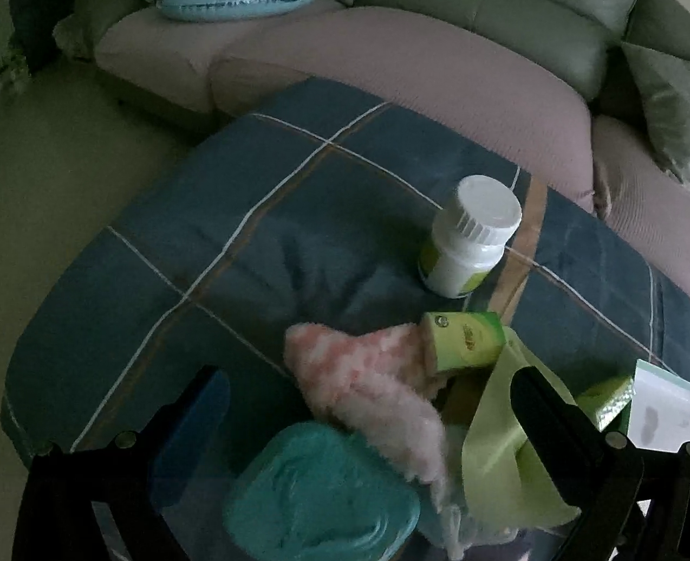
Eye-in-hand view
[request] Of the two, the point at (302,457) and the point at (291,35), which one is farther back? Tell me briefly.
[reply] The point at (291,35) lies farther out.
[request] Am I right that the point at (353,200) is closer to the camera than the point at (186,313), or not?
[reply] no
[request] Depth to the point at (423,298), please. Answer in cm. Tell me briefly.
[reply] Roughly 25.7 centimeters.
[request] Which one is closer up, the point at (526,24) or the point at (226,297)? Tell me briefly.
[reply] The point at (226,297) is in front.
